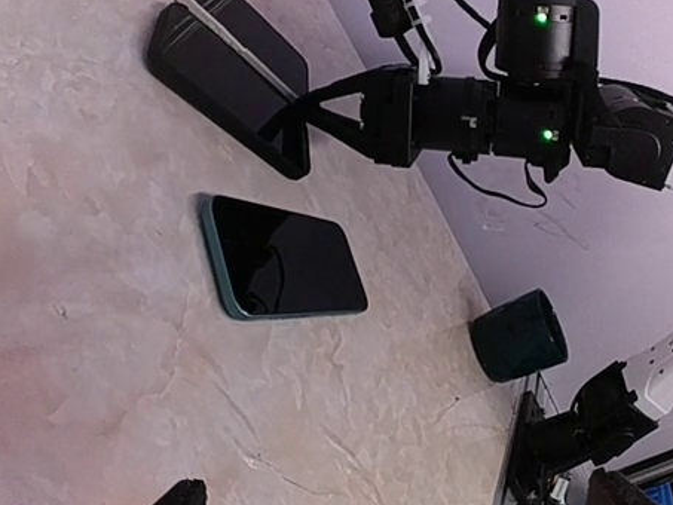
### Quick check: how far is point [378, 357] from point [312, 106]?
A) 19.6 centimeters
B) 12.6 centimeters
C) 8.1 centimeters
A)

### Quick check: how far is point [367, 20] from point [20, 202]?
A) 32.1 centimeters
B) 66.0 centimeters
B)

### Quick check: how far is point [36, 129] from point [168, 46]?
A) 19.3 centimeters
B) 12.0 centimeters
B)

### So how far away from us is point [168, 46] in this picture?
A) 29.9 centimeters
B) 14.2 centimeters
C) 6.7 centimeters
A)

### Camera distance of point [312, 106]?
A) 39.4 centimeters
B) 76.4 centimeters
A)

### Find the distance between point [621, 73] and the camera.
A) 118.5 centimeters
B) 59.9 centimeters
B)

